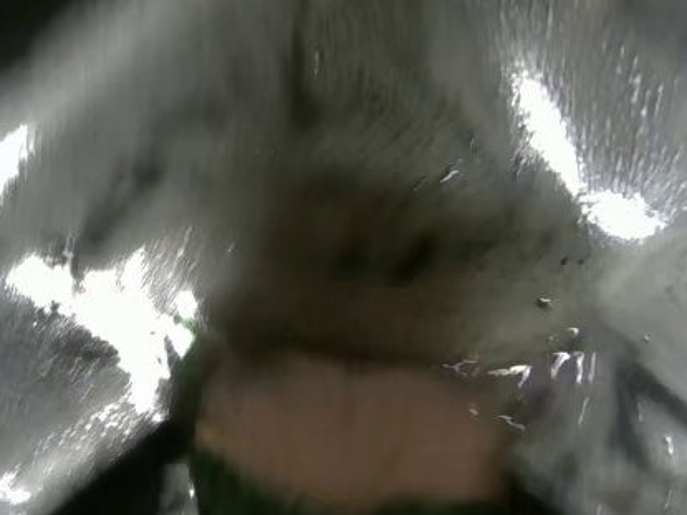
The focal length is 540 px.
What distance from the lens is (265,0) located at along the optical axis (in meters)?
0.066

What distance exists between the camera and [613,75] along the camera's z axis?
70 mm

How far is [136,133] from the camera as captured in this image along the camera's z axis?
0.073m

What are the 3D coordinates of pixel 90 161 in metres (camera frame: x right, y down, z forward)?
(-0.036, -0.014, 0.074)

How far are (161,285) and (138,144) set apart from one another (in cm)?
2.2

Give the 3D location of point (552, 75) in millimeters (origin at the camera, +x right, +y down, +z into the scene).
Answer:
(27, -23, 71)

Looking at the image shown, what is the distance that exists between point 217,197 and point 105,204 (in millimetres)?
17

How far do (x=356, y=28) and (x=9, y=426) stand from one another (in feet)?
0.294

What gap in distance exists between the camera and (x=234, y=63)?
0.070 m

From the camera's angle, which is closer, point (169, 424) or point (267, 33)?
point (267, 33)

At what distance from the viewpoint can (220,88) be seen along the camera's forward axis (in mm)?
71

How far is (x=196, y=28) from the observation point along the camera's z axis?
67mm

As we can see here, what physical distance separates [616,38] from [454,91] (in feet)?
0.066

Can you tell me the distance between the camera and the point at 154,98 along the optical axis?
71 millimetres

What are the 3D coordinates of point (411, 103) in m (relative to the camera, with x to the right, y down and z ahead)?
(0.009, -0.020, 0.072)

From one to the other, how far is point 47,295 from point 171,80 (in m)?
0.041

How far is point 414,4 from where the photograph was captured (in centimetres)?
6.7

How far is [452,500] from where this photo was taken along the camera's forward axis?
0.251 ft
